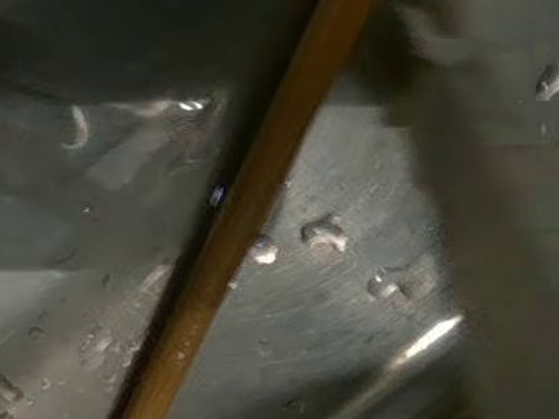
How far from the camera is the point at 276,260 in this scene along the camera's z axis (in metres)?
0.152

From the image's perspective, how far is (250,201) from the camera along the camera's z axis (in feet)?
0.472

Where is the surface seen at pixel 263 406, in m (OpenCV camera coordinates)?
(-0.004, 0.038, 0.170)

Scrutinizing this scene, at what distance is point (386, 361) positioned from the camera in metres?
0.169

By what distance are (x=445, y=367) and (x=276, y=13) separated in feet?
0.265

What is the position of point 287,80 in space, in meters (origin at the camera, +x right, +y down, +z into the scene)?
(0.001, -0.020, 0.133)

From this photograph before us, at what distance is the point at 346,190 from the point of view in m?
0.147

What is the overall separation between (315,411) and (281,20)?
0.082 meters

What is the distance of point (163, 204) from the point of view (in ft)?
0.461

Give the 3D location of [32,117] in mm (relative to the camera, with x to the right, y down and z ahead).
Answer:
(-39, -14, 126)

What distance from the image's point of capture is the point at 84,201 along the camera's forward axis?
13.7 cm

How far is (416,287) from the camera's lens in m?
0.162

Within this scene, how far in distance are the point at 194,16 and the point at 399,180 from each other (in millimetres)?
47

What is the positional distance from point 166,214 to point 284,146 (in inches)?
0.90

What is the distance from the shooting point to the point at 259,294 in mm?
155

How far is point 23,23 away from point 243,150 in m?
0.042

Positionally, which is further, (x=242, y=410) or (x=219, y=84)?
(x=242, y=410)

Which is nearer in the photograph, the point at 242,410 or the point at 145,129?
the point at 145,129

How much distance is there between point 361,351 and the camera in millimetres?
167
